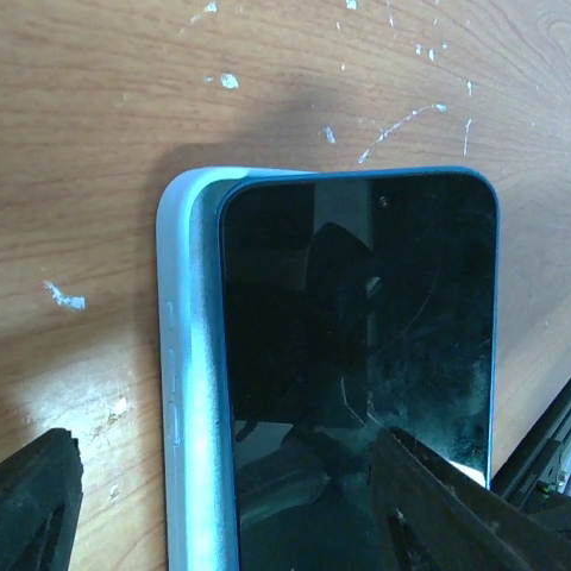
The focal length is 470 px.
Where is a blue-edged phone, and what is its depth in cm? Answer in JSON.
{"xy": [326, 300], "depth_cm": 11.7}
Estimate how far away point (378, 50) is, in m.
0.174
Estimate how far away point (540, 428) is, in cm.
44.9
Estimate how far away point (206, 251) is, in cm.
11.0
